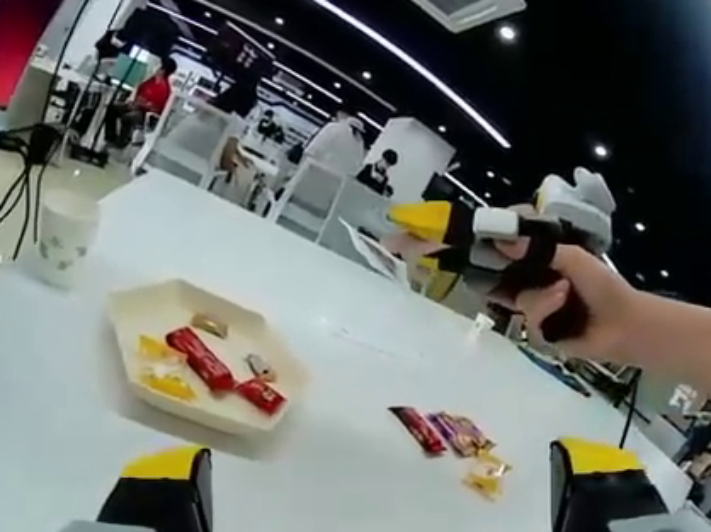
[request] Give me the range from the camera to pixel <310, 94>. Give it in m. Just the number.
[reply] 5.81
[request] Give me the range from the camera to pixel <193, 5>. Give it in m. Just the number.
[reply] 4.59
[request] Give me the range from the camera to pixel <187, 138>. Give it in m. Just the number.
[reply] 1.84
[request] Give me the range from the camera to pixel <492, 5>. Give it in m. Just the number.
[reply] 1.77
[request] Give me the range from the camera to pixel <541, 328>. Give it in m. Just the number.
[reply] 0.24
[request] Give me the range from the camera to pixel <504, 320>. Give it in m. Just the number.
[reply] 1.79
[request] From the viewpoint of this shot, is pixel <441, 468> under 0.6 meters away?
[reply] yes
